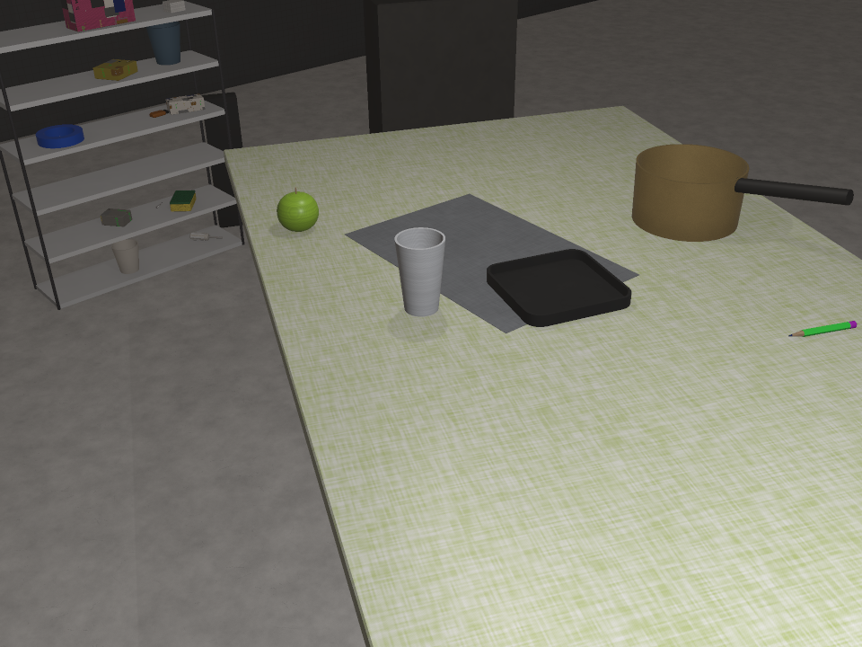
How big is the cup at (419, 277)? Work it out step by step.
Actual size: about 11.6 cm
Edges: (419, 227), (419, 315)
Size in pixels = 315 - 227 = 88 px
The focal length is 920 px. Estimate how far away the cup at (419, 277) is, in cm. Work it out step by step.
Distance from the camera = focal length * actual size / size in pixels = 920 * 11.6 / 88 = 121.3 cm
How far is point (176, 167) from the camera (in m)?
2.575
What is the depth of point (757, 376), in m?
1.092
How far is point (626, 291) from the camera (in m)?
1.248
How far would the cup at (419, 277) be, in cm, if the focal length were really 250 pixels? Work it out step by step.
Distance from the camera = focal length * actual size / size in pixels = 250 * 11.6 / 88 = 33.0 cm
